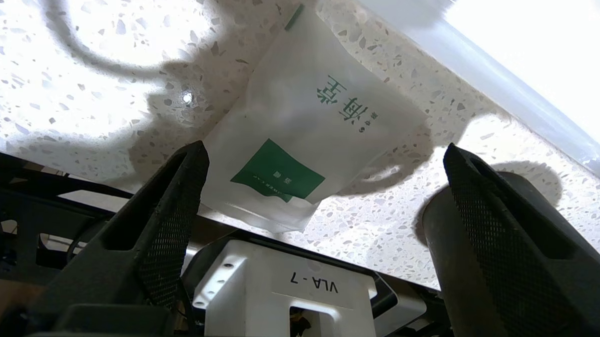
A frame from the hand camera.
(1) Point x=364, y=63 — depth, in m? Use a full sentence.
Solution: From the viewpoint of this photo, point x=364, y=63 is 0.125 m away.
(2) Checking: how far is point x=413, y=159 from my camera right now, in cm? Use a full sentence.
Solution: Seen from the camera, point x=413, y=159 lies at a depth of 16.0 cm.
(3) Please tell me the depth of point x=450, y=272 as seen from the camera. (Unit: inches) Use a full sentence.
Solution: Along the camera's viewing axis, point x=450, y=272 is 6.2 in out.
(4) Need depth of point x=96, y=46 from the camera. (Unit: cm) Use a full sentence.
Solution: The estimated depth of point x=96, y=46 from the camera is 11.4 cm.
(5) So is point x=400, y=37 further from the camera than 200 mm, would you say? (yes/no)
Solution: No
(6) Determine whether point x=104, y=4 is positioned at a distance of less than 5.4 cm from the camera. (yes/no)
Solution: No
